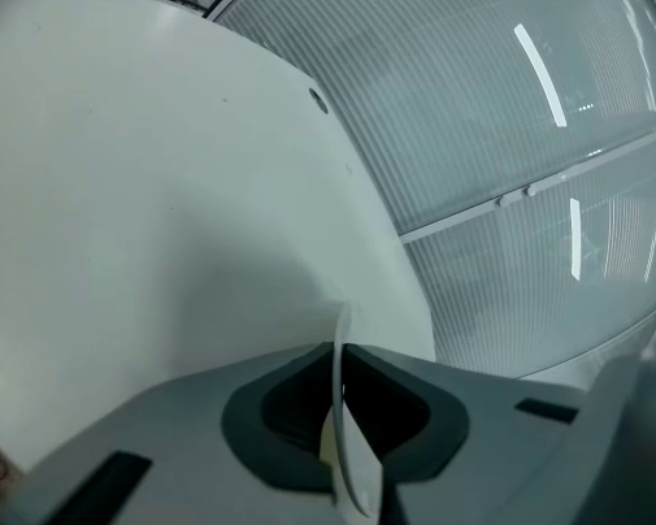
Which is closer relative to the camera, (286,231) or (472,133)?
(286,231)

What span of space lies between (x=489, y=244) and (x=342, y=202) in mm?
581

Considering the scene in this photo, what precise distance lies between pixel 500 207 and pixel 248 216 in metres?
0.664

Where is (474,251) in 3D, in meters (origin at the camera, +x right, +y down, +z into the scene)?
(0.498, -0.034, 0.567)

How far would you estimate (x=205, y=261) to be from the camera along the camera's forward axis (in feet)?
0.320

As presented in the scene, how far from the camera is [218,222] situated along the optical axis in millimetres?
110

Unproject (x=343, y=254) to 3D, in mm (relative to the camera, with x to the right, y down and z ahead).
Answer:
(18, -10, 232)

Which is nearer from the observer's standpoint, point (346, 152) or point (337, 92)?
point (346, 152)

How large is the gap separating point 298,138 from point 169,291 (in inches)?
9.22

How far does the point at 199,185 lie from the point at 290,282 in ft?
0.296

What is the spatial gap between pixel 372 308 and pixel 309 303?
4.75 inches

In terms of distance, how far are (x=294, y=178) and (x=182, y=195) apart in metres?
0.122

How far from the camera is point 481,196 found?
1.585ft

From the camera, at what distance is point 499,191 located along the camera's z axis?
0.454m

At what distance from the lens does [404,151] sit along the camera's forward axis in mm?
500

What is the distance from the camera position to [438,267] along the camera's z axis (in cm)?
63.7

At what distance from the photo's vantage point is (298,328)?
137mm

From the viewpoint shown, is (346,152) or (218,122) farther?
(346,152)

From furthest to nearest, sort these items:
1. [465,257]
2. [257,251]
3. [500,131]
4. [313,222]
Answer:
[465,257], [500,131], [313,222], [257,251]

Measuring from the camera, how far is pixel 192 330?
81mm

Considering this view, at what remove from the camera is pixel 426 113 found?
0.426 meters

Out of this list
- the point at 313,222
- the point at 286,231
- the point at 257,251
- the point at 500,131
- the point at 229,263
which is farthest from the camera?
the point at 500,131

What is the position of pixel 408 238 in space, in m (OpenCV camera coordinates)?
(0.261, -0.077, 0.601)
